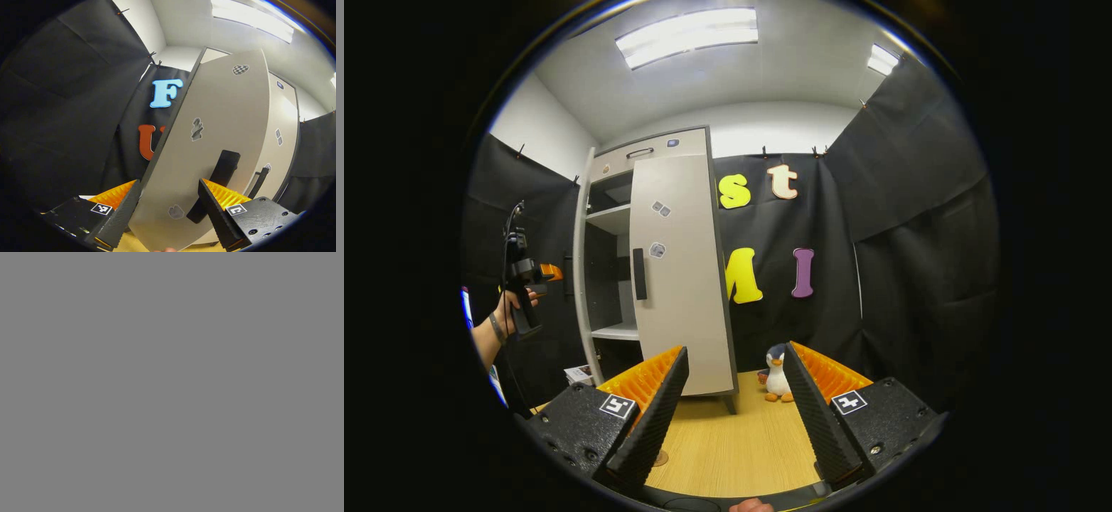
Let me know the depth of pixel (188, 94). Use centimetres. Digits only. 35.6
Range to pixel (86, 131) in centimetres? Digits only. 68.7
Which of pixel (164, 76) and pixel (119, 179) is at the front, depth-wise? pixel (119, 179)
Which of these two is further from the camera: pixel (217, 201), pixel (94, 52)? pixel (94, 52)
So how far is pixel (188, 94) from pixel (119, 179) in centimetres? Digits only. 97.3
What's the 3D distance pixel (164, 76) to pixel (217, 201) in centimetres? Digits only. 122.3
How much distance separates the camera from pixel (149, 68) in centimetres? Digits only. 116.1
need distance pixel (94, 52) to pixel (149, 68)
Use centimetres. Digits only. 72.4
